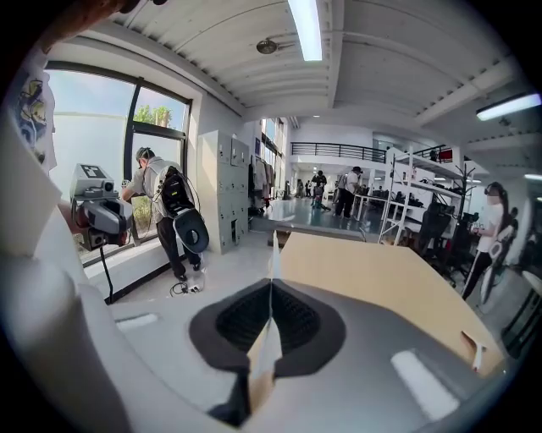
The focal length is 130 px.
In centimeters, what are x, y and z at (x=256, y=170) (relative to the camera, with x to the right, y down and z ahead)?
(-40.9, -109.1, 298.8)

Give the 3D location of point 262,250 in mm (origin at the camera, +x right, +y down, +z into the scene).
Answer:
(-177, 623, 2186)

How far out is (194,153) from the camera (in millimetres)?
1676

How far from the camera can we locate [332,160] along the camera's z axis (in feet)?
16.297

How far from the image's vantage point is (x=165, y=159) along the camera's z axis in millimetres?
1462

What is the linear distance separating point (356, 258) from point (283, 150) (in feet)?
18.056

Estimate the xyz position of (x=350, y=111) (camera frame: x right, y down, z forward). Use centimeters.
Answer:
(150.9, -204.2, 185.8)

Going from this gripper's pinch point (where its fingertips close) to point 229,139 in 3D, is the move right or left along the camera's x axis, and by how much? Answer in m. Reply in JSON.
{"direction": "left", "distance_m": 0.652}

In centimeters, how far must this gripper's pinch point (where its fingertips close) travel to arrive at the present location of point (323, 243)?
83.5

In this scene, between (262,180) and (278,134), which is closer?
(262,180)

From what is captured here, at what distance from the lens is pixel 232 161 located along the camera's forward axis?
1.899 m

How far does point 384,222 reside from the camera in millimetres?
2132

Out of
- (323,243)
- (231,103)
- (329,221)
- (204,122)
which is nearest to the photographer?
(323,243)

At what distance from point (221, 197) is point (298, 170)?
441.4 centimetres

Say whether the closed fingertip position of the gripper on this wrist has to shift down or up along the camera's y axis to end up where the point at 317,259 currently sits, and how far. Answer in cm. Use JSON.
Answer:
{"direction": "down", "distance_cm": 18.9}

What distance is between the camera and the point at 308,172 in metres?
5.283

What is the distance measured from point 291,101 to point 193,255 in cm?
325.8

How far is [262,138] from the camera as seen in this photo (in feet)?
13.179

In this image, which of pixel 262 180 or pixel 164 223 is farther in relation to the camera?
pixel 262 180

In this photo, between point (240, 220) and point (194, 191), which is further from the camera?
point (240, 220)

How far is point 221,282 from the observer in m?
1.390

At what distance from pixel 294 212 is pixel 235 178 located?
2225 mm

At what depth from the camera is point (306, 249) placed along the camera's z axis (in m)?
0.760

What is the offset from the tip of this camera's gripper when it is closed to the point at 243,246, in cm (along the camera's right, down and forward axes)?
(-53.0, 51.7, 214.7)

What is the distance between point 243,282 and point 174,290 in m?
0.822

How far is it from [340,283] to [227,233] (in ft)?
6.098

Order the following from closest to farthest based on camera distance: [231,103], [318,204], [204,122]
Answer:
[204,122] → [231,103] → [318,204]
